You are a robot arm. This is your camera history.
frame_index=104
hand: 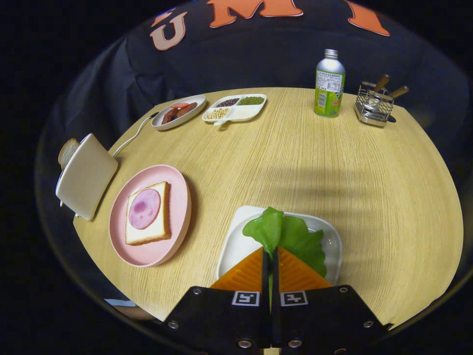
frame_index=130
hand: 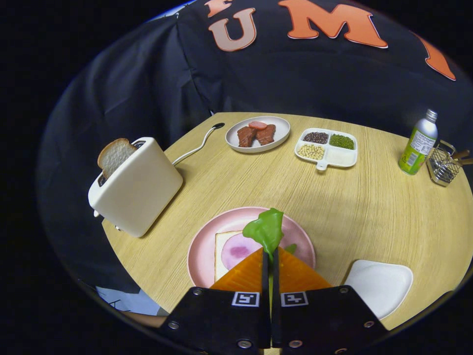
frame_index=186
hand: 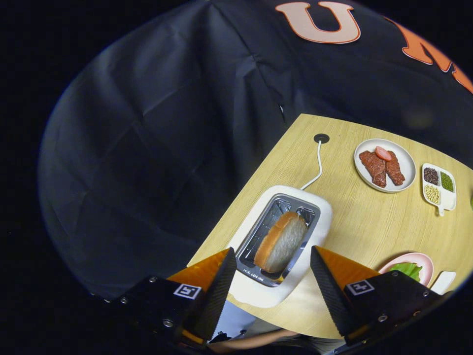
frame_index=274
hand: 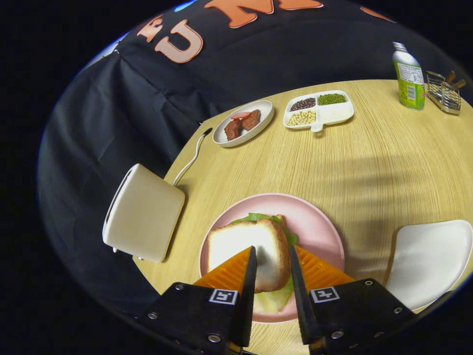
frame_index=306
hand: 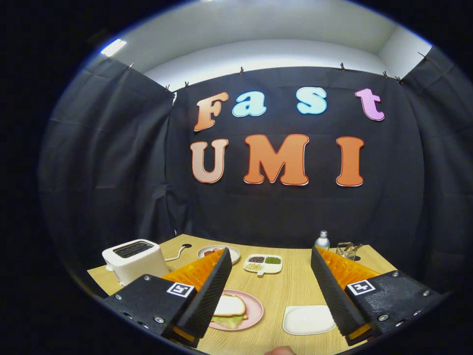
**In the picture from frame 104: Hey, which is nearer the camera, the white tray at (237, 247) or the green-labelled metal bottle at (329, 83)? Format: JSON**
{"answer": "white tray"}

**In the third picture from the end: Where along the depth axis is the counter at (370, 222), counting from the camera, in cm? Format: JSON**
{"answer_cm": 26.9}

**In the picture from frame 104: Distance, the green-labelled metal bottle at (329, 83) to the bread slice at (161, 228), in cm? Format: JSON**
{"answer_cm": 40.2}

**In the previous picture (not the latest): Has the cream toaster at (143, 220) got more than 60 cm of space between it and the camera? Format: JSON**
{"answer": false}

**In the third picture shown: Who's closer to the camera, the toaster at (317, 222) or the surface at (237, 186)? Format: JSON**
{"answer": "toaster at (317, 222)"}

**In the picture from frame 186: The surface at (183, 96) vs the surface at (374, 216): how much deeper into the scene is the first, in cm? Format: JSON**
{"answer_cm": 34.0}

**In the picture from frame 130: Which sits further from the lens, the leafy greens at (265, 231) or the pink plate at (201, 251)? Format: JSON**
{"answer": "pink plate"}

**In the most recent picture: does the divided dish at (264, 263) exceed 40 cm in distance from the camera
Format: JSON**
{"answer": true}

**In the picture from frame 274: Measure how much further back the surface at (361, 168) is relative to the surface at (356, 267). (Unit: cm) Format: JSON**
{"answer_cm": 6.3}

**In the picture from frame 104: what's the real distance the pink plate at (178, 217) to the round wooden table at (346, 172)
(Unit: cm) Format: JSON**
{"answer_cm": 26.7}

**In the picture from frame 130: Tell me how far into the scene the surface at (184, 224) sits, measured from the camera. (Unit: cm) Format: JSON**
{"answer_cm": 33.8}

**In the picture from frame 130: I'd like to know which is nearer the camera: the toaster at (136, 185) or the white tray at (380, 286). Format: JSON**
{"answer": "white tray"}

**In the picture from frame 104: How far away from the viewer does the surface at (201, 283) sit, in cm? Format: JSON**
{"answer_cm": 17.4}

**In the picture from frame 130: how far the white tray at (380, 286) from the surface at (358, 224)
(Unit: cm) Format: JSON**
{"answer_cm": 13.9}

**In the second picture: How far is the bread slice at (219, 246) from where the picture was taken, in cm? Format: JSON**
{"answer_cm": 24.1}

